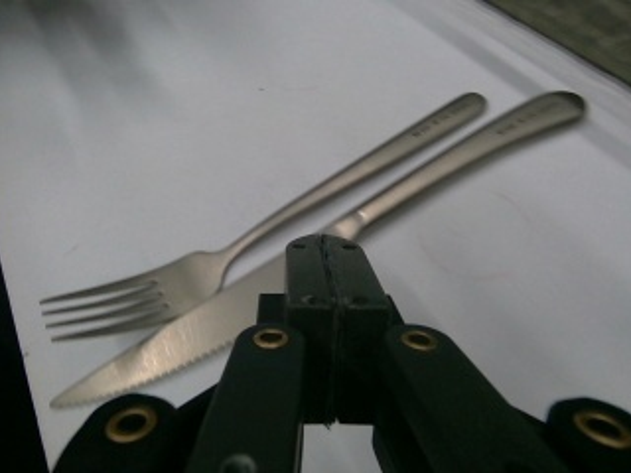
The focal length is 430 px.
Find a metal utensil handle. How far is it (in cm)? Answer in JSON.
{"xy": [466, 107], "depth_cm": 18.2}
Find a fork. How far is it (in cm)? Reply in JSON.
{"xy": [152, 296], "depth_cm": 16.4}
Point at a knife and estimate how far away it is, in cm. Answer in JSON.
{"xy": [202, 332], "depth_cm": 15.4}
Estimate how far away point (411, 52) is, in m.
0.209
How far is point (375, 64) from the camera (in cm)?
20.9
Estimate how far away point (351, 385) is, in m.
0.075
